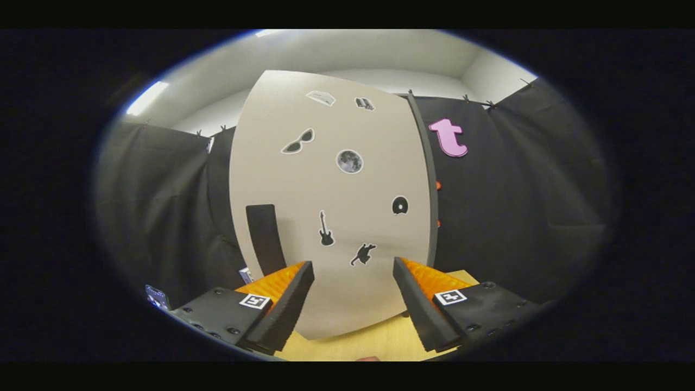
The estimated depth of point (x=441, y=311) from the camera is 0.064 m.
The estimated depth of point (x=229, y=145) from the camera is 1.037 m.
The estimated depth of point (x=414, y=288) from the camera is 0.097 m.
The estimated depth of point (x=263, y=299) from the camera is 0.074 m.
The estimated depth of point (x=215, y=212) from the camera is 1.054 m.
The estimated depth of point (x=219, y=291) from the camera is 0.069 m.
